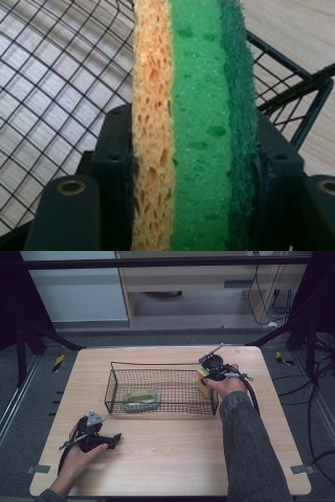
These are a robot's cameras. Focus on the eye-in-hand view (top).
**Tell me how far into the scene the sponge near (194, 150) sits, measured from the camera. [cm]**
Estimated at 7.4 cm.

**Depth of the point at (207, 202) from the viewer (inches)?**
It's roughly 2.9 in from the lens.

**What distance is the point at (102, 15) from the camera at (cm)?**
Looks like 20.1 cm.

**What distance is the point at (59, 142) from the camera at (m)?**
0.184 m, roughly.

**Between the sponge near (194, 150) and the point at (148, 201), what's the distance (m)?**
approx 0.015 m

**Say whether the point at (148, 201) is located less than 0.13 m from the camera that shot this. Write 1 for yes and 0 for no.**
1

